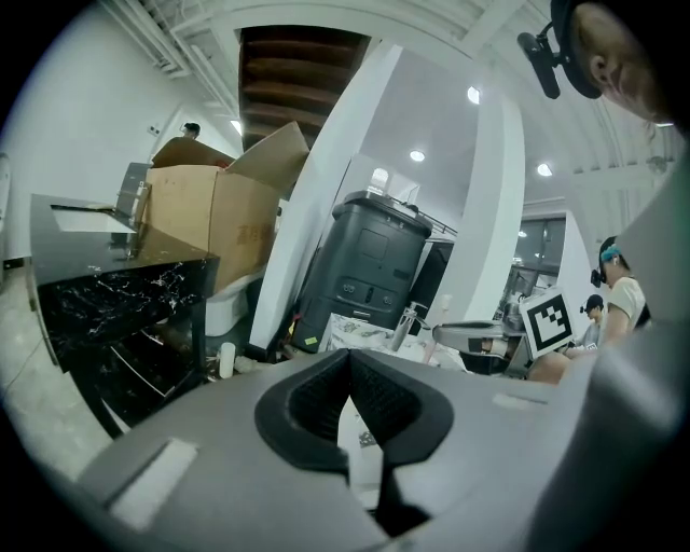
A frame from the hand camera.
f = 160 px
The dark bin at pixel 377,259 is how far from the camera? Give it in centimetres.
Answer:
I'd estimate 81 cm.
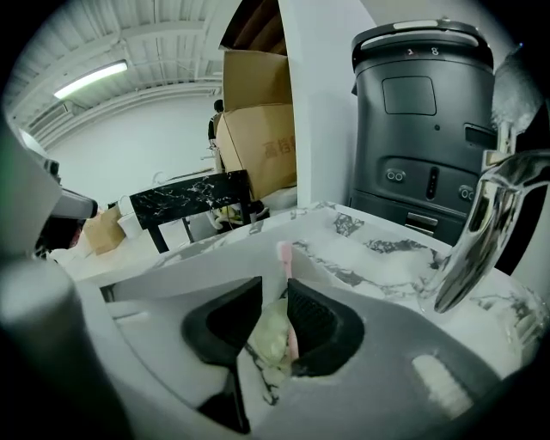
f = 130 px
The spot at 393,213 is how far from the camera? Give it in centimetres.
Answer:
I'd estimate 33 cm.
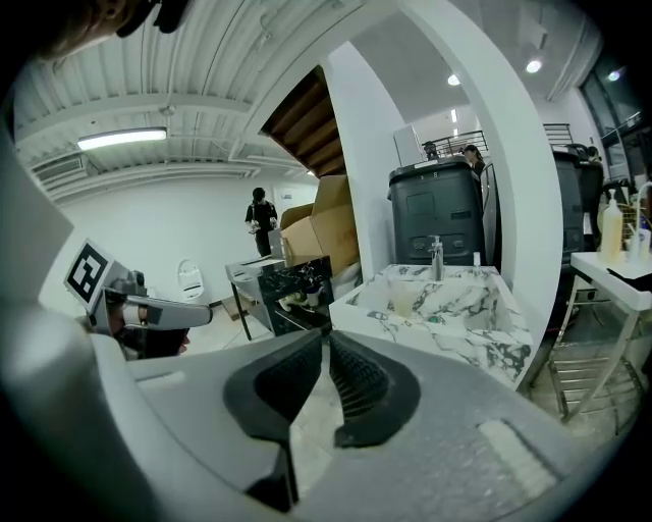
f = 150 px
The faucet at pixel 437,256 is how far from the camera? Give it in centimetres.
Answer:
I'd estimate 50 cm.
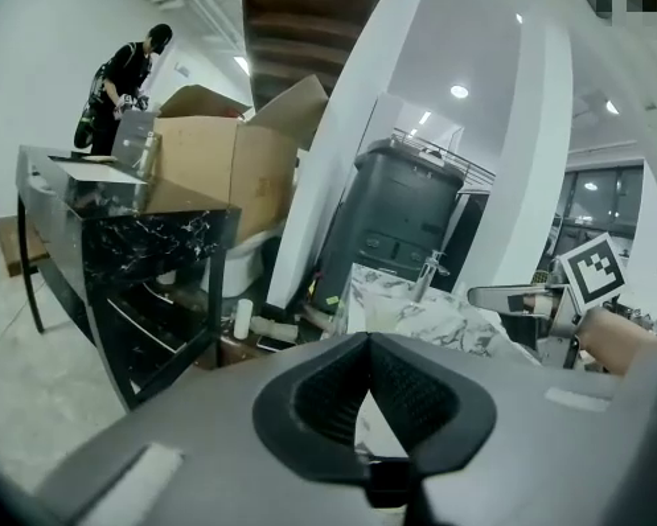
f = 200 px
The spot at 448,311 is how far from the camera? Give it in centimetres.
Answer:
I'd estimate 58 cm.
